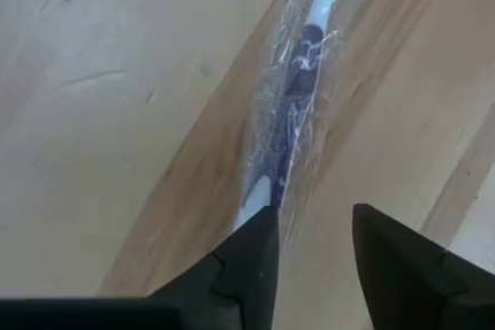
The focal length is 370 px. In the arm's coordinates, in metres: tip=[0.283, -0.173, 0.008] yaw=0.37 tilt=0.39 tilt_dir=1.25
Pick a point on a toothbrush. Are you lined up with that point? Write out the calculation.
Toothbrush: at (266, 193)
Spot straight below the gripper: (303, 203)
Offset right in the picture ~ -0.012 m
Offset up in the picture ~ 0.004 m
Picture right, in the arm's axes = (cos(yaw), sin(yaw)) = (cos(0.37), sin(0.37)) = (0.932, 0.362)
Picture up, in the arm's axes = (-sin(yaw), cos(yaw)) = (-0.362, 0.932)
Move = offset right * picture right + offset up * picture up = -0.012 * (0.932, 0.362) + 0.004 * (-0.362, 0.932) = (-0.013, -0.001) m
Goal = tip + move = (0.283, -0.173) + (-0.013, -0.001) = (0.270, -0.174) m
Distance to move = sqrt((-0.013)**2 + (-0.001)**2) = 0.013 m
Lined up (within 0.02 m)? 0.013 < 0.02, so yes
